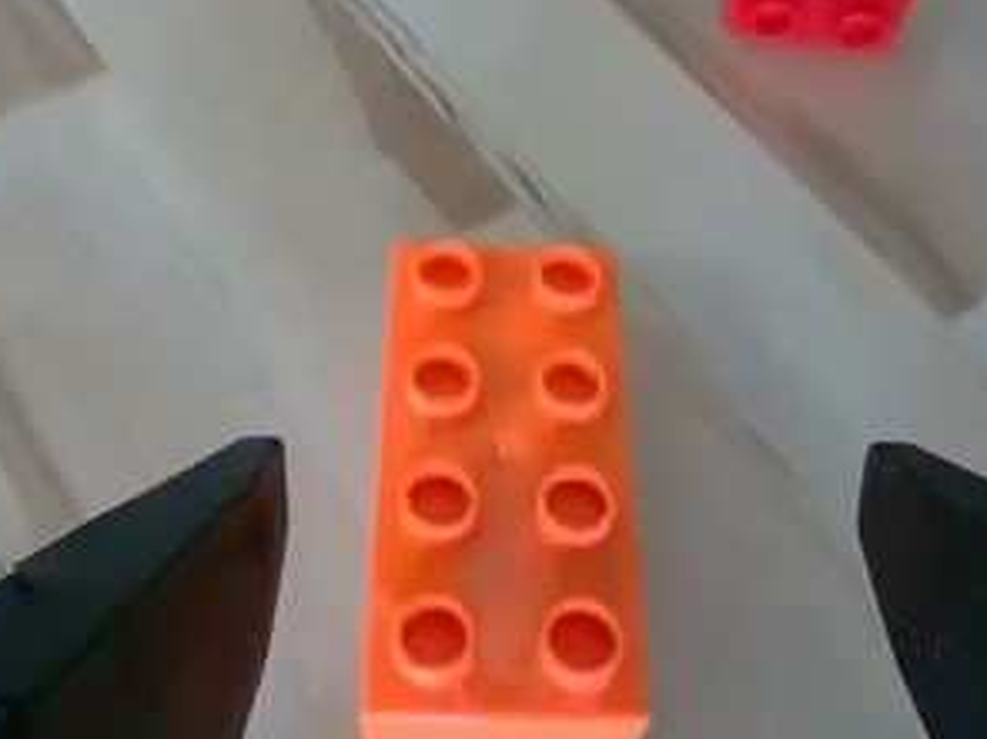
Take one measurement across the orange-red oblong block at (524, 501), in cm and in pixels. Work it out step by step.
Actual size ≈ 3.1 cm
Endpoints: (376, 499), (637, 504)
Size in pixels = √((637 - 376)² + (504 - 499)²) = 261 px
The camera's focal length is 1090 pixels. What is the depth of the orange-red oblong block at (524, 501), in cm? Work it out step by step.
Distance from the camera = focal length · actual size / size in pixels = 1090 · 3.1 / 261 = 12.9 cm
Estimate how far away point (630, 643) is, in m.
0.12
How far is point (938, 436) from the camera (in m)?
0.16
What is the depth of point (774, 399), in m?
0.16
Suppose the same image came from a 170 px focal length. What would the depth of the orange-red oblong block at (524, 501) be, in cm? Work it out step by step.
Distance from the camera = focal length · actual size / size in pixels = 170 · 3.1 / 261 = 2.0 cm
